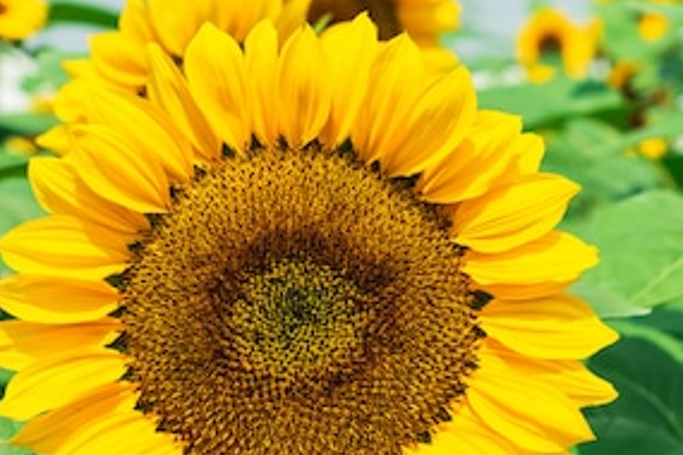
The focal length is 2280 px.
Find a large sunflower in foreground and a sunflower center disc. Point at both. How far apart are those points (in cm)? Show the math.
Large sunflower in foreground: at (295, 317), depth ≈ 66.1 cm
Sunflower center disc: at (298, 314), depth ≈ 66.1 cm
Difference in the image plane ≈ 0.1 cm
Depth difference = 66.1 − 66.1 = 0.0 cm
Total distance = √(difference in the image plane² + depth difference²) = √(0.1² + 0.0²) = 0.1 cm
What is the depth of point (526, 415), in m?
0.64
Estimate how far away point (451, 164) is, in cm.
64.7
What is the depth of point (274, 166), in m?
0.65
